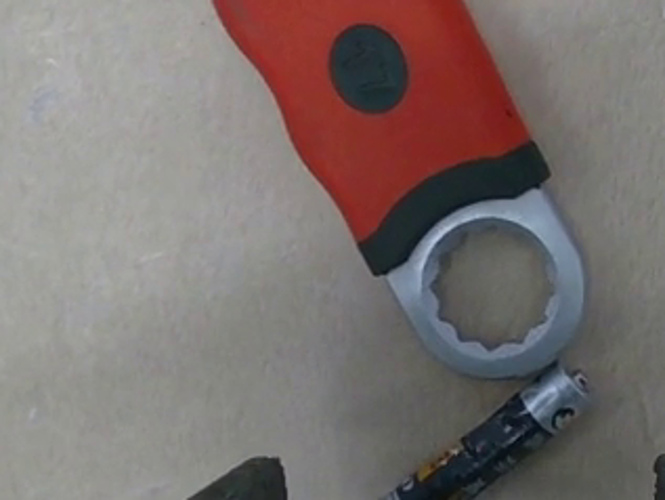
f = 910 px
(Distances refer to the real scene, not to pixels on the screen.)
- range the spot at pixel x=154, y=30 to the spot at pixel x=458, y=49: 6.1 centimeters
- the spot at pixel x=82, y=322 depth (from camera): 18.4 centimeters
- distance the spot at pixel x=334, y=477 to the spot at pixel x=229, y=498: 5.0 centimeters
- sensor-to-spot at pixel x=458, y=49 distance: 14.4 centimeters
- the spot at pixel x=334, y=477 camera range: 16.9 centimeters
